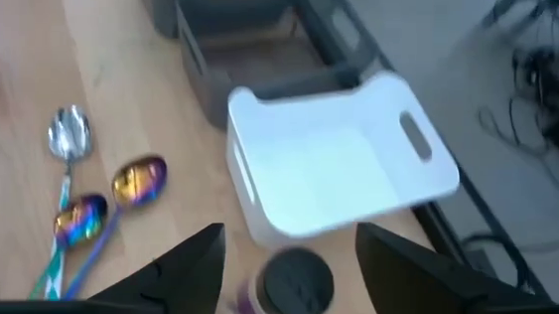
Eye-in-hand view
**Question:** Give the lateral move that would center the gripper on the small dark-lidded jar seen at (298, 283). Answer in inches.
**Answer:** 0.5 inches right.

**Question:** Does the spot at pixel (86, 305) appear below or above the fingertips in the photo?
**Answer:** Below.

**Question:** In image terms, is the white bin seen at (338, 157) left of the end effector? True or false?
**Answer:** False.

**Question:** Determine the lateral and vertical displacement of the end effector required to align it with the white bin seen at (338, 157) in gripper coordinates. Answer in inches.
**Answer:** 3.1 inches right, then 1.9 inches down.

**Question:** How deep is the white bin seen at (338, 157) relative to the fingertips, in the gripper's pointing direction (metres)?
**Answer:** 0.254 metres.

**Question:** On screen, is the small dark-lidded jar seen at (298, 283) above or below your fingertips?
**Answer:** Below.

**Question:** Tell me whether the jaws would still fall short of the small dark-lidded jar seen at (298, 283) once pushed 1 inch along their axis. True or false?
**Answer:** True.

